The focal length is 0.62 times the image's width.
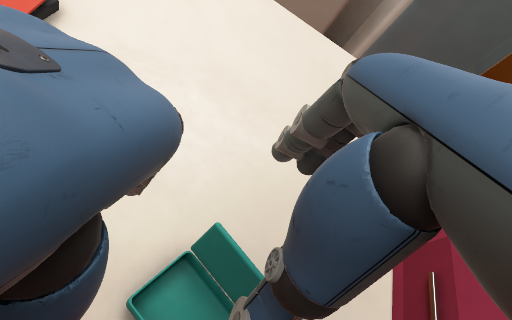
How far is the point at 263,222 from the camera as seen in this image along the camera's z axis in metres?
0.562

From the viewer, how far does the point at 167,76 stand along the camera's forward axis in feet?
2.059

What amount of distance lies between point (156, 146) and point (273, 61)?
73.1cm

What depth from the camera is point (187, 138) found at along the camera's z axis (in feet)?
1.892

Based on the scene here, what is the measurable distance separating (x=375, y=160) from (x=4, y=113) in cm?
10.4

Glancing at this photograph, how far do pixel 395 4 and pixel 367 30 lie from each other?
0.282 meters

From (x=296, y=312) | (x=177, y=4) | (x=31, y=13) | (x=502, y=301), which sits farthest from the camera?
(x=177, y=4)

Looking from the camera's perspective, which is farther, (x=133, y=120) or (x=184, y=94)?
(x=184, y=94)

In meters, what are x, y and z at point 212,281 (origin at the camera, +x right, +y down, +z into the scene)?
(-0.060, 0.167, 0.445)

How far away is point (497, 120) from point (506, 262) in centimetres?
3.6

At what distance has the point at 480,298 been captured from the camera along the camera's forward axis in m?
1.253

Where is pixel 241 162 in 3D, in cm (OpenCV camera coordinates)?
(-2.7, 0.5, 60.6)

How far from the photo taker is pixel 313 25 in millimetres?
2375

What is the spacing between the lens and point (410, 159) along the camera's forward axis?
0.104 metres

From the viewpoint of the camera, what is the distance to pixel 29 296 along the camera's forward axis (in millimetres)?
91

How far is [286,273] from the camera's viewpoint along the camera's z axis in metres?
0.148

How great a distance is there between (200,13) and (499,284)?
0.816 meters

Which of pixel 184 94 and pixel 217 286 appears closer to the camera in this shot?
pixel 217 286

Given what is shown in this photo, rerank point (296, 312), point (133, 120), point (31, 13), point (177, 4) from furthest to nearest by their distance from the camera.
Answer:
1. point (177, 4)
2. point (31, 13)
3. point (296, 312)
4. point (133, 120)

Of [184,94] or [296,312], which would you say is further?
[184,94]

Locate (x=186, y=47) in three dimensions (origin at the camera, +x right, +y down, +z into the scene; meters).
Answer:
(-0.149, -0.241, 0.693)

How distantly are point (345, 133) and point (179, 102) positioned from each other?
1.325ft

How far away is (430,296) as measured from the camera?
55.72 inches
